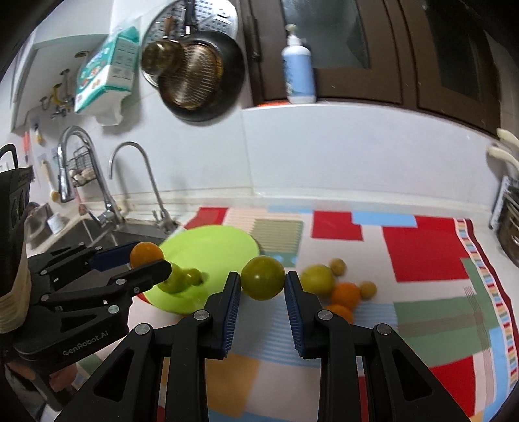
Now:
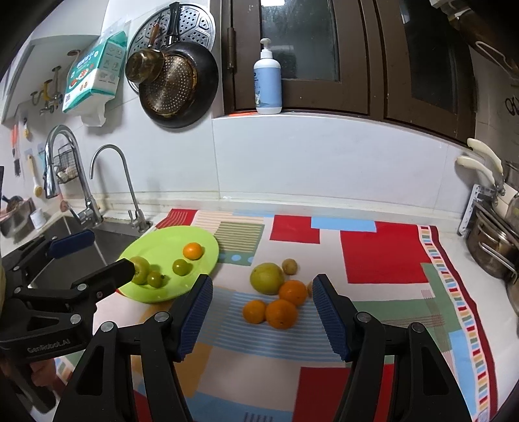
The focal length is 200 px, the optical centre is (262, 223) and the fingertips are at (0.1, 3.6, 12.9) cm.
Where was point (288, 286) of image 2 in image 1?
[341, 289]
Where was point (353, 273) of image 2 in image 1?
[399, 271]
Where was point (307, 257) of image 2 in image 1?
[352, 255]
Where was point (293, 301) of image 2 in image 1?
[347, 304]
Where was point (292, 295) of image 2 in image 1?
[345, 298]
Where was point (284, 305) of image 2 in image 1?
[341, 311]
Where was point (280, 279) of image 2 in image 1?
[331, 281]
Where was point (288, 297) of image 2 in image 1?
[342, 301]
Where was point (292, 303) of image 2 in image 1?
[347, 307]
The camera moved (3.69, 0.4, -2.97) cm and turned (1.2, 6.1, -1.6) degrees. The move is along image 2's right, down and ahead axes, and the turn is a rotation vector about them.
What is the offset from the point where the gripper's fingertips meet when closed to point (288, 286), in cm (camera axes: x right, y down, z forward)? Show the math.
Match in image 1: (341, 289)
Lens distortion: too large to triangulate
Estimated depth ≈ 26.7 cm
Right of the camera ≈ 3.7 cm
Down from the camera ≈ 8.8 cm
Offset = (right, down, depth) − fingertips = (3.7, 8.8, 26.7) − (0.1, 3.6, 12.9) = (3.6, 5.2, 13.8) cm
Is that point where the fingertips would close? no
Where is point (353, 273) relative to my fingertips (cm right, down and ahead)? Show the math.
Match in image 1: (399, 271)
Lens distortion: too large to triangulate
Estimated depth ≈ 32.2 cm
Right of the camera ≈ 16.1 cm
Down from the camera ≈ 8.9 cm
Offset = (right, down, depth) − fingertips = (16.1, 8.9, 32.2) − (0.1, 3.6, 12.9) = (16.0, 5.3, 19.3) cm
Is that point where the fingertips would close? no
